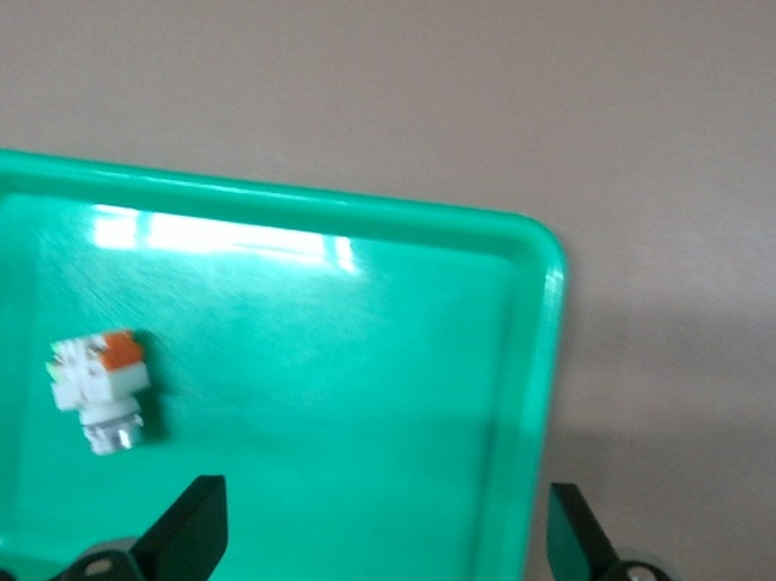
**Estimate the sideways and vertical offset of the green tray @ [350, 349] from the gripper's line of sight. (Unit: cm)**
3.0 centimetres left and 2.6 centimetres up.

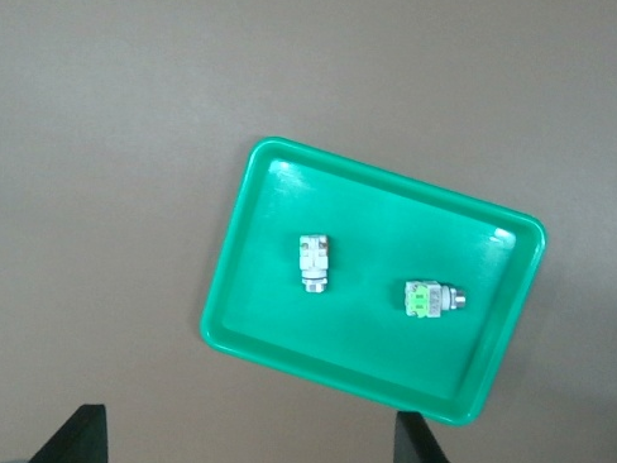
**Estimate the sideways and vertical offset of the green tray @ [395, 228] from the gripper's line of sight. (Unit: cm)**
13.8 centimetres right and 5.6 centimetres up.

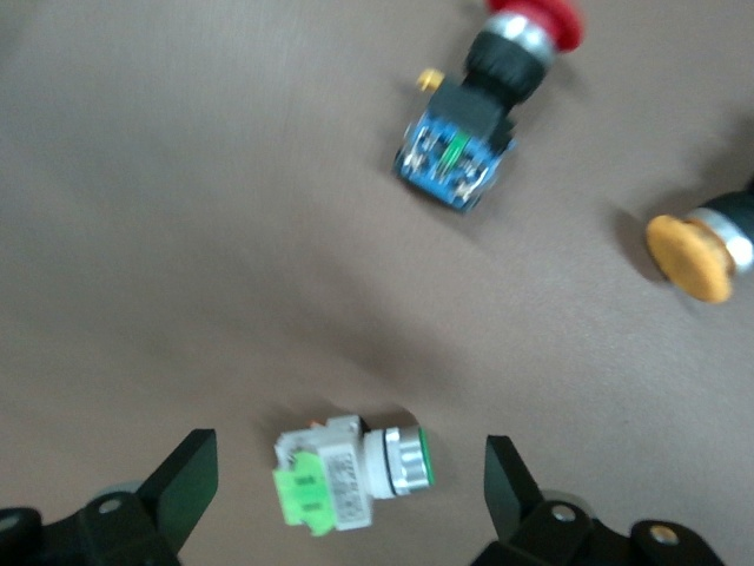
**Estimate the sideways and vertical offset of the yellow cap @ [687, 250] from the gripper's line of sight. (Unit: cm)**
12.1 centimetres right and 7.6 centimetres up.

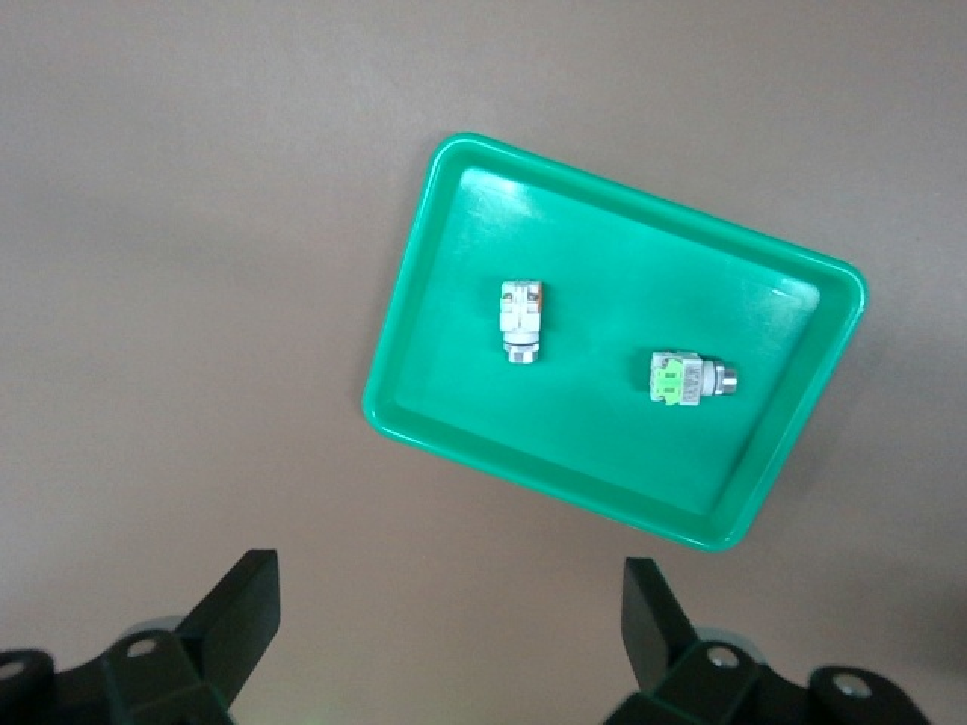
**Estimate the sideways and vertical offset of the green tray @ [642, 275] from the gripper's line of sight. (Unit: cm)**
13.1 centimetres right and 10.9 centimetres up.

